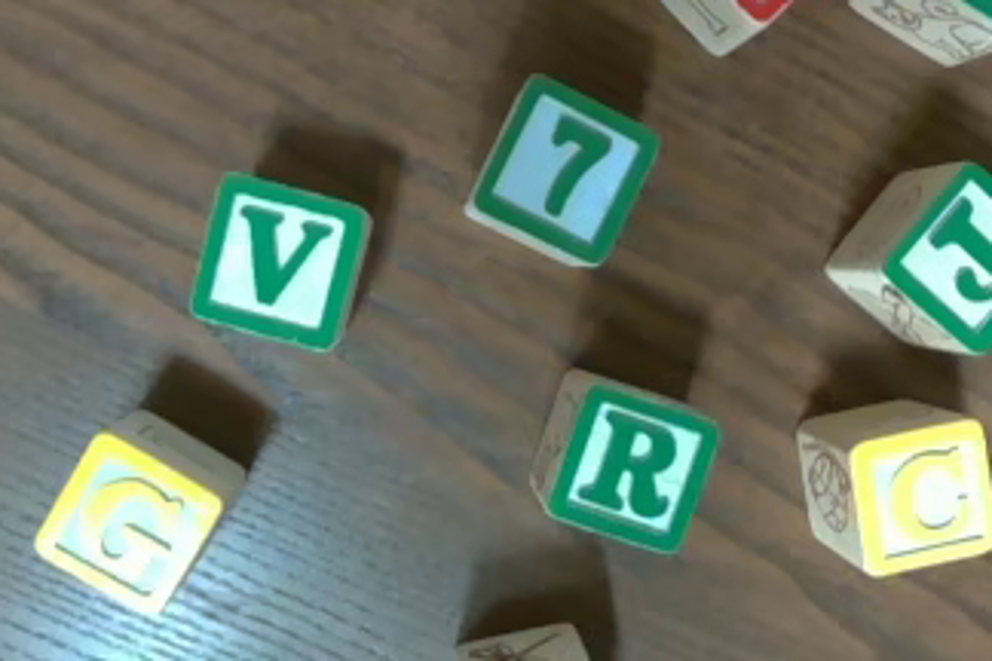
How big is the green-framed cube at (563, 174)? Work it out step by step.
Physical size ≈ 3.1 cm
Opposite edges: (530, 243), (599, 104)
Size in the image = √((599 − 530)² + (243 − 104)²) = 155 px
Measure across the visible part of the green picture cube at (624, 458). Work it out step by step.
Physical size ≈ 3.1 cm
Opposite edges: (600, 534), (647, 392)
Size in the image = √((647 − 600)² + (534 − 392)²) = 150 px
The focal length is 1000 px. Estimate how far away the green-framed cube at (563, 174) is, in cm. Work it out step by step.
Distance from the camera = focal length × physical size / size in the image = 1000 × 3.1 / 155 = 20.0 cm
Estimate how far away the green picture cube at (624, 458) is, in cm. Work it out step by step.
Distance from the camera = focal length × physical size / size in the image = 1000 × 3.1 / 150 = 20.7 cm
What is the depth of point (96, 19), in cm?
22.1
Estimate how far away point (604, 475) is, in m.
0.207
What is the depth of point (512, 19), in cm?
22.5
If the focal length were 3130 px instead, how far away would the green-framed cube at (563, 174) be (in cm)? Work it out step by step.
Distance from the camera = focal length × physical size / size in the image = 3130 × 3.1 / 155 = 62.6 cm
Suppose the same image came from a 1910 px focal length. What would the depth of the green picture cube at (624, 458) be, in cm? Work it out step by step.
Distance from the camera = focal length × physical size / size in the image = 1910 × 3.1 / 150 = 39.5 cm
